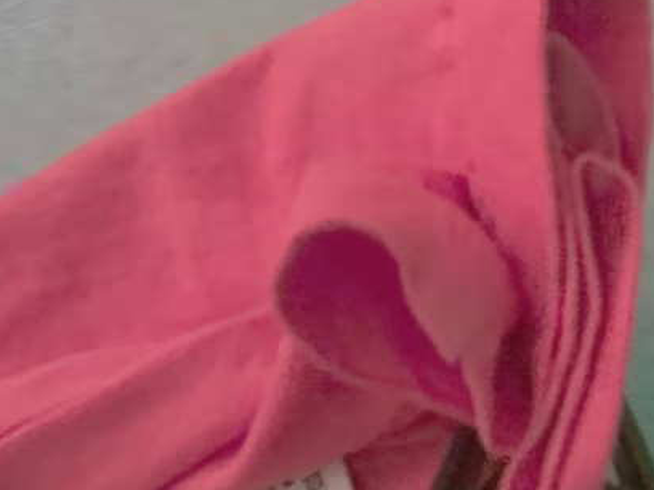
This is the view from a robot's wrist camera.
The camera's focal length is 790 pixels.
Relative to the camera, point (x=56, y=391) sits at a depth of 12.9 cm.
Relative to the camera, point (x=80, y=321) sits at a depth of 14.3 cm.
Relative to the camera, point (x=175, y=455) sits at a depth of 11.6 cm.
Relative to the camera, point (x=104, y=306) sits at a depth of 14.2 cm.
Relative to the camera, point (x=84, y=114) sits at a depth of 23.0 cm.
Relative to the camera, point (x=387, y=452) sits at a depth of 11.3 cm.
